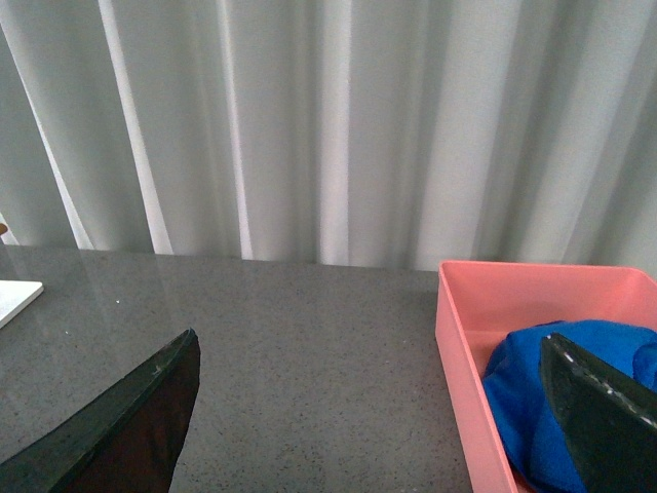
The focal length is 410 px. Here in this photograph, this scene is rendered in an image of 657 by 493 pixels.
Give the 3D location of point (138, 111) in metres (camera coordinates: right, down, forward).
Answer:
(-0.276, -0.203, 0.588)

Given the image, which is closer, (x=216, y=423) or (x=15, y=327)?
(x=216, y=423)

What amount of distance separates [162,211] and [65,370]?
0.290 m

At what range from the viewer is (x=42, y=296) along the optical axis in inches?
24.54

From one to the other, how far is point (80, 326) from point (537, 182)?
27.23 inches

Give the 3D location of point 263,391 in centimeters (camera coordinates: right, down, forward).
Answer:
(-7.3, 15.6, 45.5)

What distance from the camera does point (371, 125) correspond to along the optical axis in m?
0.575

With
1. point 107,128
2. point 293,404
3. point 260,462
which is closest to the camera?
point 260,462

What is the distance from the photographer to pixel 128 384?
77 mm

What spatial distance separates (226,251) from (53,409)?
37.1cm

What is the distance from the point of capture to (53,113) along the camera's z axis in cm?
61.4

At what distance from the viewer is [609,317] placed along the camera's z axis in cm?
52.6

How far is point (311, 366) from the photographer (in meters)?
0.490

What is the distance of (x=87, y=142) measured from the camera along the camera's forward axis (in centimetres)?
65.2

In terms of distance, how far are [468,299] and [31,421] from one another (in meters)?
0.516

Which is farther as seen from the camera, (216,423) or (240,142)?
(240,142)

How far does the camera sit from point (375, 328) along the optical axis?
1.810 feet

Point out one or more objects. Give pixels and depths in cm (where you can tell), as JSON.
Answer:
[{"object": "pink bin", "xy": [459, 339], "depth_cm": 37.6}, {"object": "bare desktop", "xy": [308, 349], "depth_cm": 51.6}, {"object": "blue towel", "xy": [534, 395]}]
